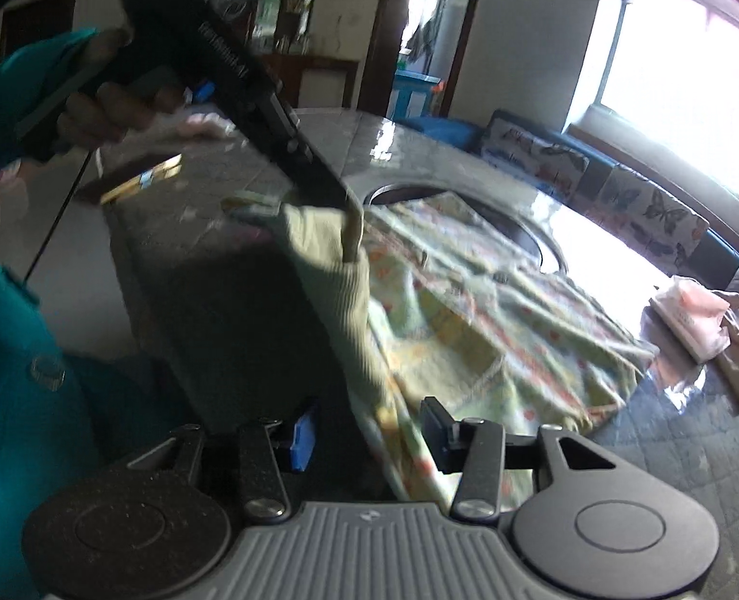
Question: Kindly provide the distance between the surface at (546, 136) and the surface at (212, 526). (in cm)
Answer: The straight-line distance between the surface at (546, 136) and the surface at (212, 526) is 213.4cm.

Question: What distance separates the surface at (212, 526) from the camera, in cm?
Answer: Relative to the camera, the surface at (212, 526) sits at a depth of 4.6cm.

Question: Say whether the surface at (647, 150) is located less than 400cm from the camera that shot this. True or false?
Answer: True

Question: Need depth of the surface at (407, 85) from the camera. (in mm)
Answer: The depth of the surface at (407, 85) is 3056mm.

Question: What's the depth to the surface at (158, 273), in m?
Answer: Measured from the camera, the surface at (158, 273) is 0.258m away.

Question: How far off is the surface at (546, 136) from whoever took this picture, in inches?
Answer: Seen from the camera, the surface at (546, 136) lies at a depth of 65.6in.

